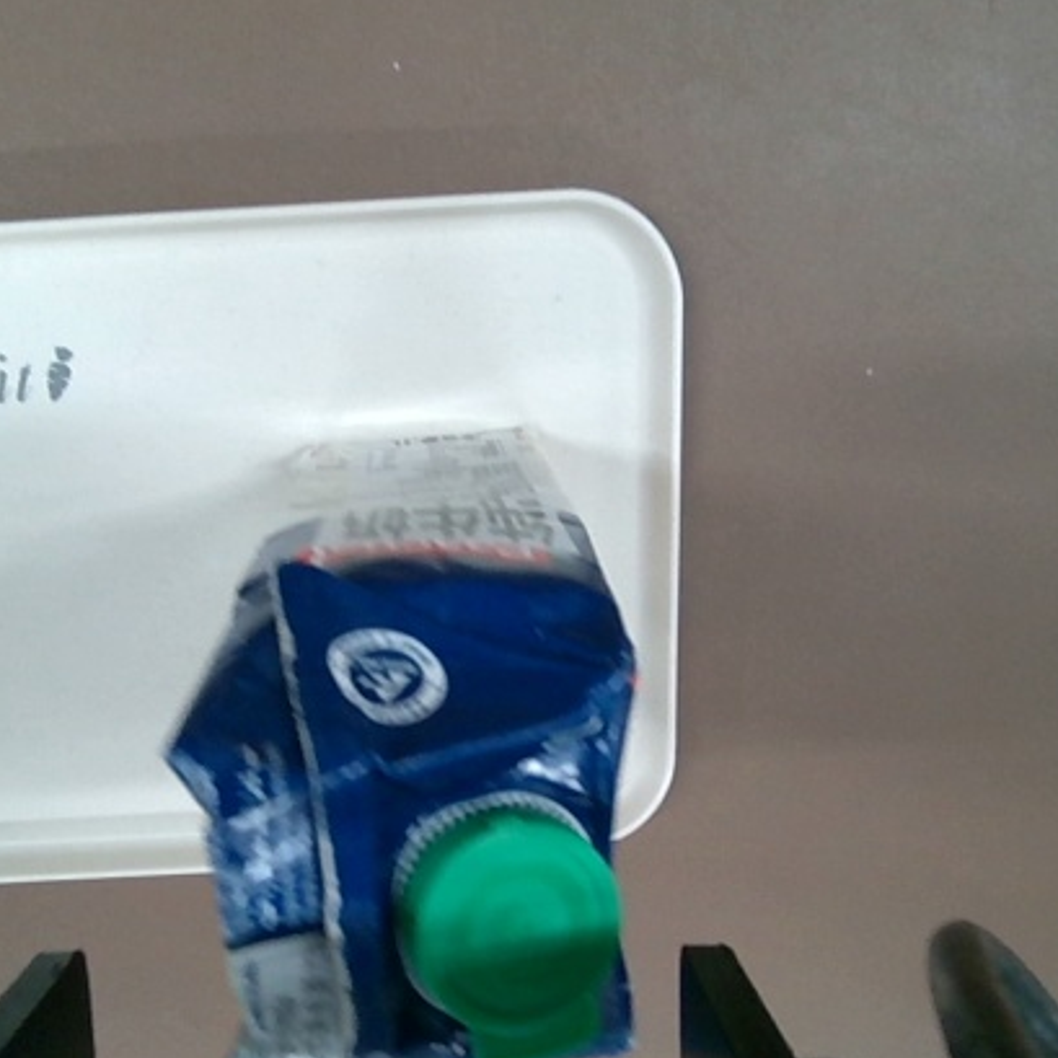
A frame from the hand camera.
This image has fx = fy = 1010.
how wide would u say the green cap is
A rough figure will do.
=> around 3 centimeters
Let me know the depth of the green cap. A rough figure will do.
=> around 14 centimeters
